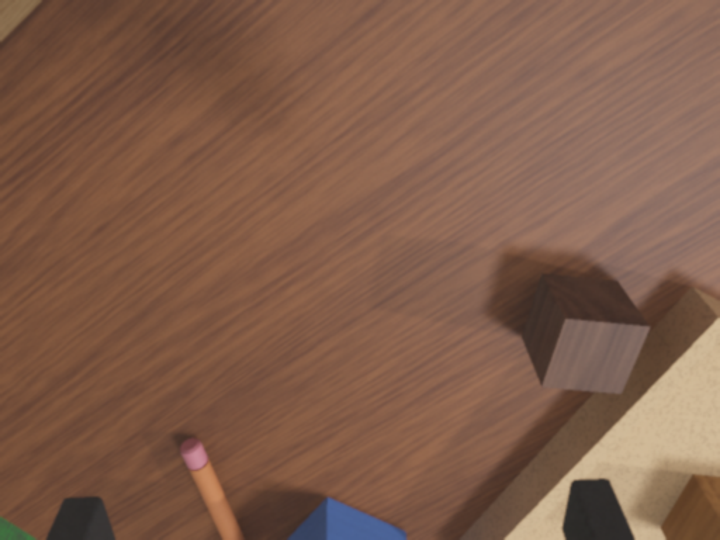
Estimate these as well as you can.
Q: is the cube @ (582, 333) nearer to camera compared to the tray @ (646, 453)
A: Yes
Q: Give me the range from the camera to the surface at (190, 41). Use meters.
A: Its depth is about 0.192 m.
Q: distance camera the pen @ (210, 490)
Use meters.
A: Somewhere near 0.276 m.
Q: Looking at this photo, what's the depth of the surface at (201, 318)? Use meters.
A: I'd say 0.242 m.
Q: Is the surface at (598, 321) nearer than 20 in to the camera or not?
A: Yes
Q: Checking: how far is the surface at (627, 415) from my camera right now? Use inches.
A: The camera is 9.7 in from the surface at (627, 415).
